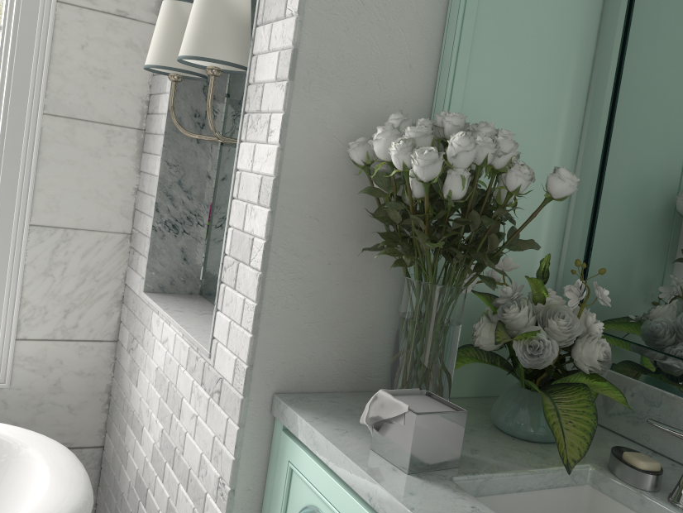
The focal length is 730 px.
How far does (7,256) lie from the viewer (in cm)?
243

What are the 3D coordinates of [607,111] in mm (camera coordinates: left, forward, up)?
(-647, 1746, 353)

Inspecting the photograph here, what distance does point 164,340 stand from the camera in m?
2.13

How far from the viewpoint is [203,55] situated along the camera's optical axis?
174cm

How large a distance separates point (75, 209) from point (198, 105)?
568 mm

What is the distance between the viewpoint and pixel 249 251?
63.1 inches

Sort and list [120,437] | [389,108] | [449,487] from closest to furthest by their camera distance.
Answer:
[449,487] < [389,108] < [120,437]

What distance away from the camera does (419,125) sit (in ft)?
4.63

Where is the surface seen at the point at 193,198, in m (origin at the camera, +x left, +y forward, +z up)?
(0.48, 2.40, 0.19)

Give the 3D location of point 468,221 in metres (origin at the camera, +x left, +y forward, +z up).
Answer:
(-0.24, 1.35, 0.07)

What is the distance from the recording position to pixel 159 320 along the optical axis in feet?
7.20

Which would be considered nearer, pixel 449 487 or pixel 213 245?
pixel 449 487

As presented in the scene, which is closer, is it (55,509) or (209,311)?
(55,509)

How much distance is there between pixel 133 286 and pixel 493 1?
1529 millimetres

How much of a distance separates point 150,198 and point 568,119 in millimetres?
1348

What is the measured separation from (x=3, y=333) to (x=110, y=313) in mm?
338

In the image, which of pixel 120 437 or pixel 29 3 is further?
pixel 120 437

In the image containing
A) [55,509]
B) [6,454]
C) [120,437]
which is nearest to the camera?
[55,509]

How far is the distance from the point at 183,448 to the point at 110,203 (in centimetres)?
102

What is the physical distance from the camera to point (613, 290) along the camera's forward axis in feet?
5.61

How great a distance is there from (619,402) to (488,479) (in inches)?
15.5

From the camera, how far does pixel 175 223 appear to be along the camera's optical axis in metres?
2.39

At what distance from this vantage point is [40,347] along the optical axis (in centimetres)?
253
